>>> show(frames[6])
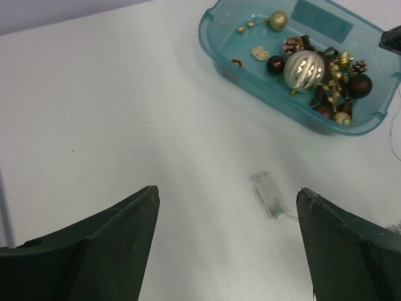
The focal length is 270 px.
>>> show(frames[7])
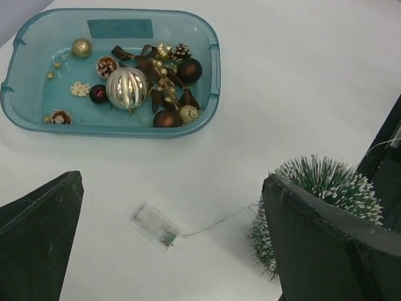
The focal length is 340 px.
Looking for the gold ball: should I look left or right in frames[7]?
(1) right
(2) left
(2) left

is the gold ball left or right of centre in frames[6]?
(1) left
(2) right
(2) right

